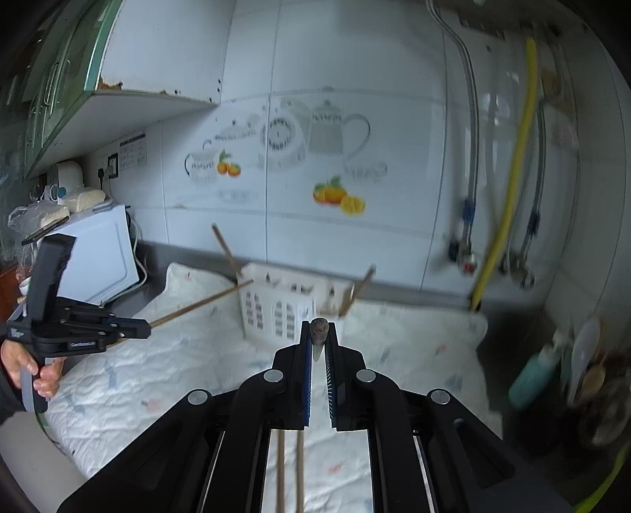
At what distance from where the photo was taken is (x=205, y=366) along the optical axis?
0.38 meters

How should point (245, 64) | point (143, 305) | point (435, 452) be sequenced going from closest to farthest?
point (435, 452) < point (245, 64) < point (143, 305)

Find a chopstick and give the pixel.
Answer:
(318, 336)

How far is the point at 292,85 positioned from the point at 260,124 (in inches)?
4.01

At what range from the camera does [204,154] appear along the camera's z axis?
0.47 meters

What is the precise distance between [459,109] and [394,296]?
376mm

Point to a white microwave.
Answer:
[99, 257]

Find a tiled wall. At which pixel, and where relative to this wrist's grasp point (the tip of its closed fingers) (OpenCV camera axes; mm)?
(335, 118), offset (36, -302, 243)

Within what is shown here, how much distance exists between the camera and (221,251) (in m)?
0.56

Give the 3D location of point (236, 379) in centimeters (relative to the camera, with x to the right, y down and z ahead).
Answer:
(-13.1, 18.5, 36.1)

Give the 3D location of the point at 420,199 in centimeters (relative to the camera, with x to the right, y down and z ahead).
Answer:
(18.6, -12.1, 38.8)

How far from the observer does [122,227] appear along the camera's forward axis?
51.1cm

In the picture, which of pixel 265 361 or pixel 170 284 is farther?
pixel 170 284

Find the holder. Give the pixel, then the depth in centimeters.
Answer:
(284, 308), 38.0 centimeters

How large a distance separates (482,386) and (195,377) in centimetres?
51.6

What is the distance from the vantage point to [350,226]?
17.57 inches

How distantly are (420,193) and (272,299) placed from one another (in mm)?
310

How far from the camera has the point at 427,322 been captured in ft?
1.41

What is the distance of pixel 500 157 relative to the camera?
0.998 ft

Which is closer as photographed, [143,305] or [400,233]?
[400,233]

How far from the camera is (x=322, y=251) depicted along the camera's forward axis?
0.48 m

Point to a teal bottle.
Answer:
(532, 379)
